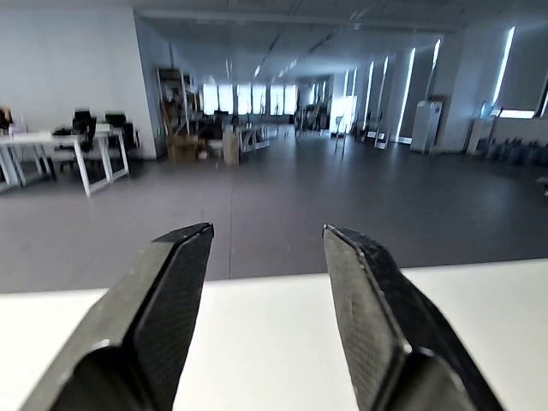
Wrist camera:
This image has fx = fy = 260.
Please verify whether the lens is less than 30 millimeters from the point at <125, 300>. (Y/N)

N.

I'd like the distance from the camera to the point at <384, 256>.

69 millimeters.

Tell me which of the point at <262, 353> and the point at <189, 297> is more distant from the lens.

The point at <262, 353>.

